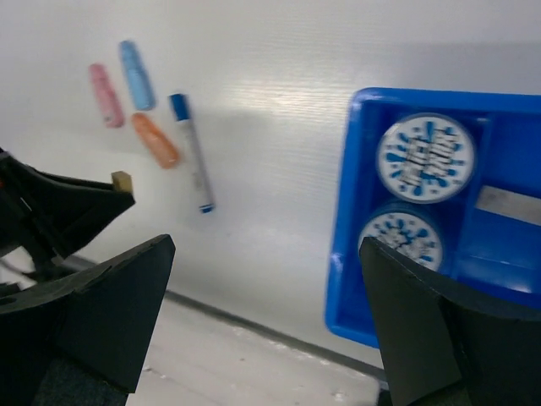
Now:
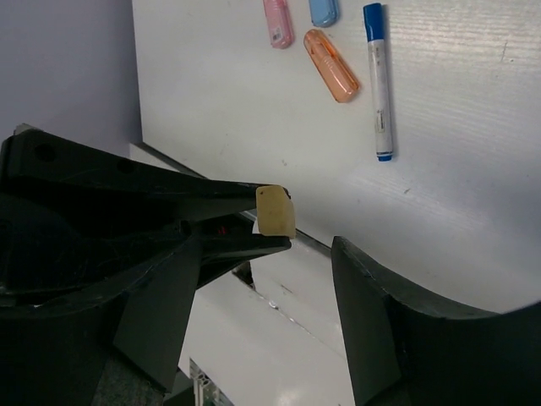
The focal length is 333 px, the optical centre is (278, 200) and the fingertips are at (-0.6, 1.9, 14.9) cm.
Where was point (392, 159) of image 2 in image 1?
[212, 210]
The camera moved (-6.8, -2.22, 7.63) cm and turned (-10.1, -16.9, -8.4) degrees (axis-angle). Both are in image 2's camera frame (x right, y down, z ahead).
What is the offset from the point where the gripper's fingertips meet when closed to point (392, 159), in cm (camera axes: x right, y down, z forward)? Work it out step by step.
Same point in image 1: (212, 210)
Lens distortion: small
Without the rotation = (212, 210) rotated by (10.1, 16.9, 8.4) degrees = (314, 148)
Parallax in x = 314 - 392 = -78 px
Pixels from centre = 314 - 278 = 36 px
Depth = (focal length * move right - pixels from centre * move ahead) / parallax = (333 * (-6.8) - 36 * 7.63) / (-78) = (-2264.4 - 274.68) / (-78) = -2539.08 / (-78) = 32.6 cm
Right of the camera = (x - centre x) * depth / focal length = (392 - 278) * 32.6 / 333 = 11.2 cm
Down from the camera = (y - centre y) * depth / focal length = (159 - 200) * 32.6 / 333 = -4.0 cm
From the fingertips = (right, down, depth) - fingertips = (11.2, -4.0, 32.6) - (-0.6, 1.9, 14.9) = (11.8, -5.9, 17.7) cm
If I closed now, would that point be between the fingertips? no
